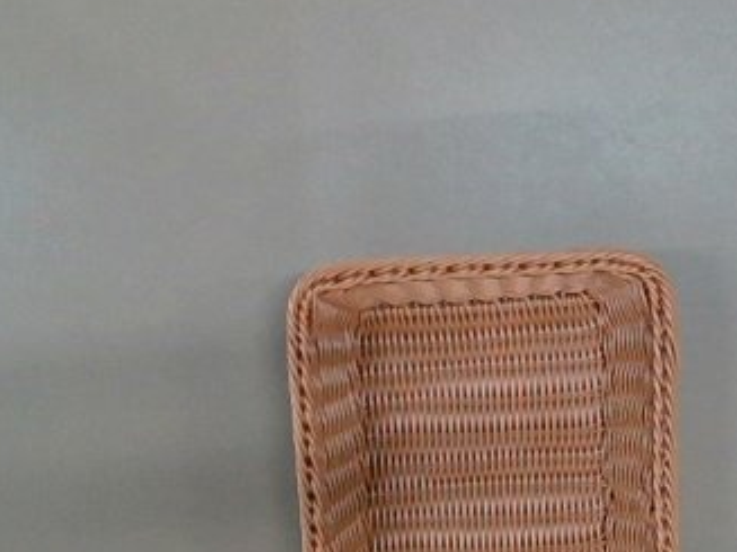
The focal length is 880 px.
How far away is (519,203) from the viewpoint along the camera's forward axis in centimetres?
59.5

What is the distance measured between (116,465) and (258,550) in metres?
0.118

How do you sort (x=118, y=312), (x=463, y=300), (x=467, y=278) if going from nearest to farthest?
(x=467, y=278) < (x=463, y=300) < (x=118, y=312)

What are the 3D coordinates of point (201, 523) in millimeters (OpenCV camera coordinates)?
(-118, 178, 637)

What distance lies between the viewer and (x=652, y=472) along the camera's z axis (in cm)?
54.0

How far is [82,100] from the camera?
626mm

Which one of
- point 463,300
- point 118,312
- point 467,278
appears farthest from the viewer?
point 118,312

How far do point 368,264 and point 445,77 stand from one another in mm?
142

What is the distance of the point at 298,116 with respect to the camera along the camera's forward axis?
60.9 centimetres

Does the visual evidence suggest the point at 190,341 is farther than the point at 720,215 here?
Yes

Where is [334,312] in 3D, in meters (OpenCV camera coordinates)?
(-0.021, 0.024, 0.584)

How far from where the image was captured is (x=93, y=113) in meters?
0.625

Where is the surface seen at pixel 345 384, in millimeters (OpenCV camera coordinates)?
(-14, 74, 596)

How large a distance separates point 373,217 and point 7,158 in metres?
0.251

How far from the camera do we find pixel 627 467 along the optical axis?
567 mm

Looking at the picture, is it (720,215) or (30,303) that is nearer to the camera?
(720,215)

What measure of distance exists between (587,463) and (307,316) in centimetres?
22.0

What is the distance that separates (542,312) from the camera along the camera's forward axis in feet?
1.939

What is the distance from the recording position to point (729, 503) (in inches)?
23.18

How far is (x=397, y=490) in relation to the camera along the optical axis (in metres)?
0.613

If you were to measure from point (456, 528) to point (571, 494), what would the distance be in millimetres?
85

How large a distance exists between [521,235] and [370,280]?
0.373 ft
